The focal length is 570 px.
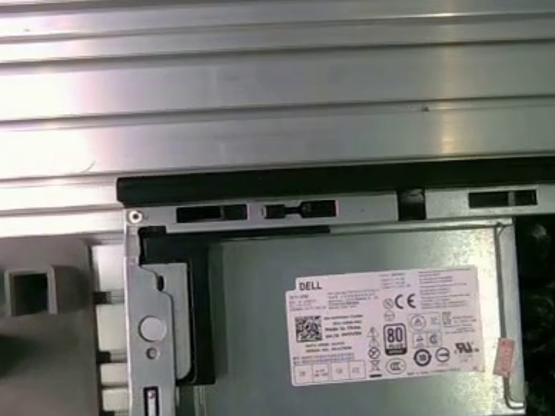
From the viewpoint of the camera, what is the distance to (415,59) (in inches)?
15.82

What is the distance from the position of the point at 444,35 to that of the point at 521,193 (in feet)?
0.714

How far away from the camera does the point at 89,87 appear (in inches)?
15.23

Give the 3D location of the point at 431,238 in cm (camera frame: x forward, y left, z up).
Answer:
(22.5, -6.1, -1.2)

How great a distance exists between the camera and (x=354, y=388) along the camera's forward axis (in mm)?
218

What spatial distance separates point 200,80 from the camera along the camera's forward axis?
392 millimetres

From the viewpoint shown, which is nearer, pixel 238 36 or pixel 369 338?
pixel 369 338

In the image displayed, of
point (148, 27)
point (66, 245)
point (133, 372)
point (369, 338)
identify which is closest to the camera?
point (133, 372)

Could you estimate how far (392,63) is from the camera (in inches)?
15.77

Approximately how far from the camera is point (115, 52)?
15.39 inches

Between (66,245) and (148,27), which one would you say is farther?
(148,27)

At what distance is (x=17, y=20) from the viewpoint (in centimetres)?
38.9

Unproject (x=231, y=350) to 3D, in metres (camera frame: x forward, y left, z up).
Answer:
(0.216, 0.018, -0.056)

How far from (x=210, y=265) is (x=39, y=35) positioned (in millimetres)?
260

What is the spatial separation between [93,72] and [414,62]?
8.65 inches

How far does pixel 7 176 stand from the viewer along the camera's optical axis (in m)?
0.377

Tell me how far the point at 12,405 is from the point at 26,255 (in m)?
0.099

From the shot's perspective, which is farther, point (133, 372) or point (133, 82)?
point (133, 82)

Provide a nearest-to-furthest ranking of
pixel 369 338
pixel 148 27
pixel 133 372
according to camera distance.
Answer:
pixel 133 372 → pixel 369 338 → pixel 148 27

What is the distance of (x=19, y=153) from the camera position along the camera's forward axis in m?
0.379

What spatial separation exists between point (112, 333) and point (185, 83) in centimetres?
17.6

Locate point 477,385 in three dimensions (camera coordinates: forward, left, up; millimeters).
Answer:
(221, -79, -70)

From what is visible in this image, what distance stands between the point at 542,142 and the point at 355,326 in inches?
9.93
